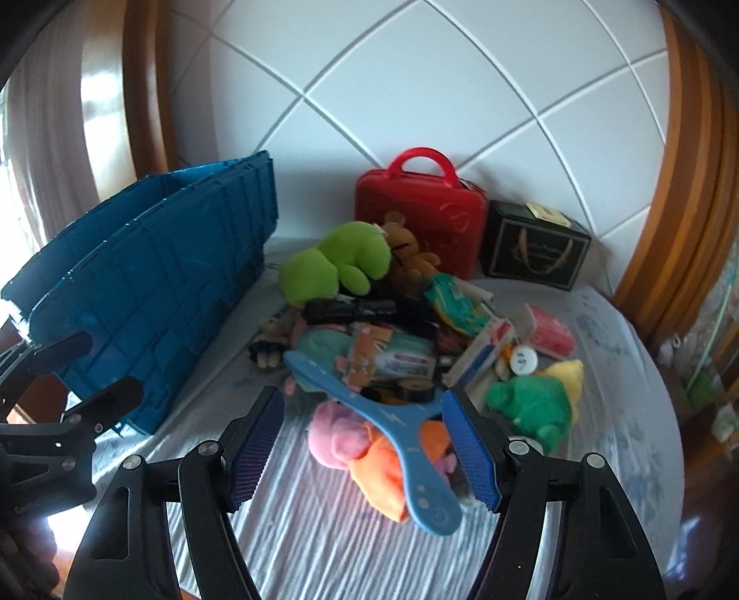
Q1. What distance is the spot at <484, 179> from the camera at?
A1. 62.6 cm.

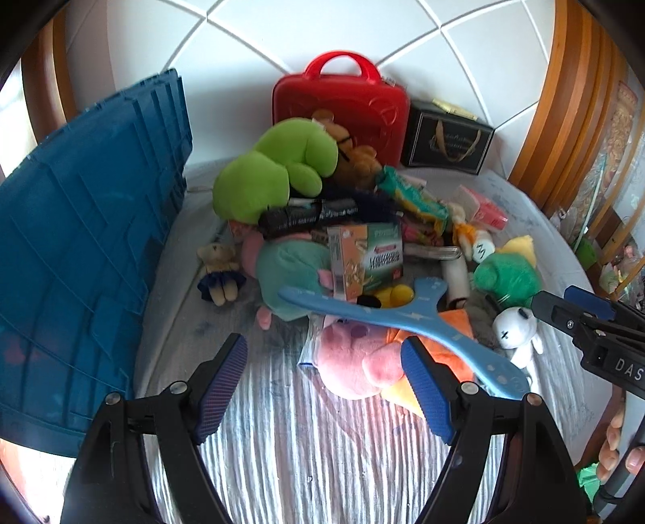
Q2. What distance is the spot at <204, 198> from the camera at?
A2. 48.8 cm.

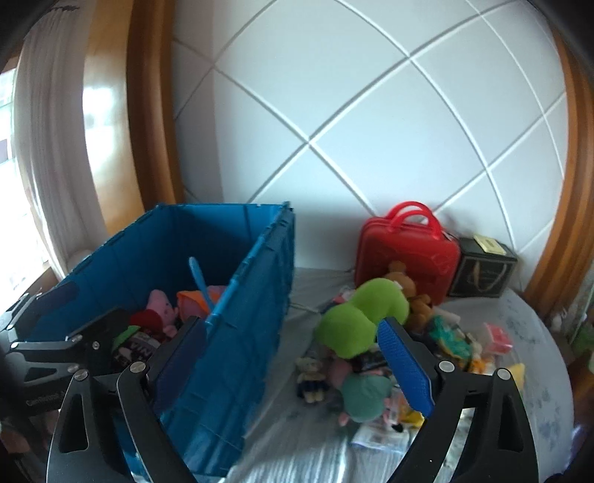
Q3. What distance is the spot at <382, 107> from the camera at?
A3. 50.3 cm.

